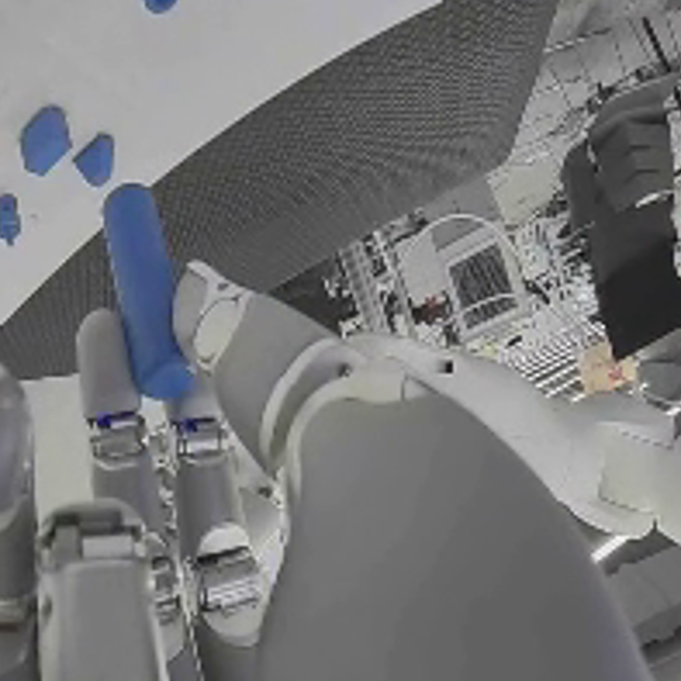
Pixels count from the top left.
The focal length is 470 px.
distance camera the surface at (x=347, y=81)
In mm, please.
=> about 322mm
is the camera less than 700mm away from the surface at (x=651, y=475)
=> yes
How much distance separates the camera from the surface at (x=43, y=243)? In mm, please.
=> about 292mm
